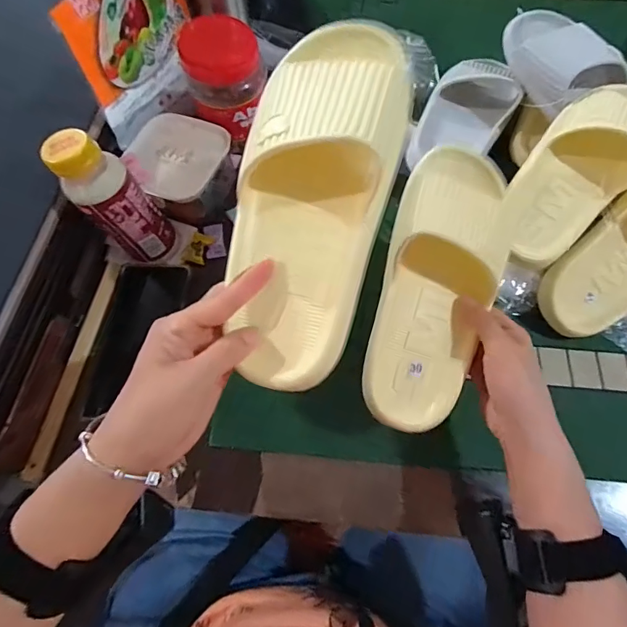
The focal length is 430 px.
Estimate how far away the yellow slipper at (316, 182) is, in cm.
28.1
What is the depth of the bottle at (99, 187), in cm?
42.2
